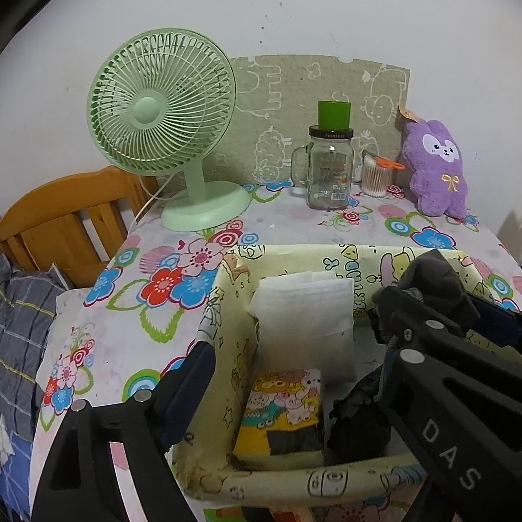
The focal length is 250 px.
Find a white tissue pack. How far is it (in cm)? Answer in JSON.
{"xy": [305, 315], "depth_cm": 16.6}
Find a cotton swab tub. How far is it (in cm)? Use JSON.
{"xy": [376, 179], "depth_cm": 44.5}
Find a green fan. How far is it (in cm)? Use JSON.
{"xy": [162, 116], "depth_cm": 21.9}
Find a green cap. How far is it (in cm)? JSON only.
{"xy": [334, 116], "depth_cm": 32.1}
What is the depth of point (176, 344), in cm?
22.7
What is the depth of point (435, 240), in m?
0.362
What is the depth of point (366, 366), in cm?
20.0
